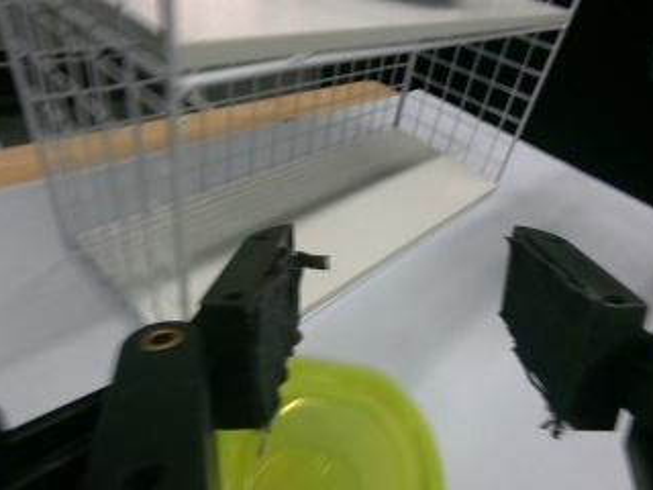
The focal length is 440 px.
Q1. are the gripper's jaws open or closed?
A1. open

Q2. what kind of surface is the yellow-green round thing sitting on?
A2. a flat, pale white surface

Q3. How far is the pale table sheet @ (54, 297) from where the picture was taken (centimetres)? Reply in plain English.
A3. That's 31 cm.

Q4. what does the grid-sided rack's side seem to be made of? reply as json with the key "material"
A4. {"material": "metal wire"}

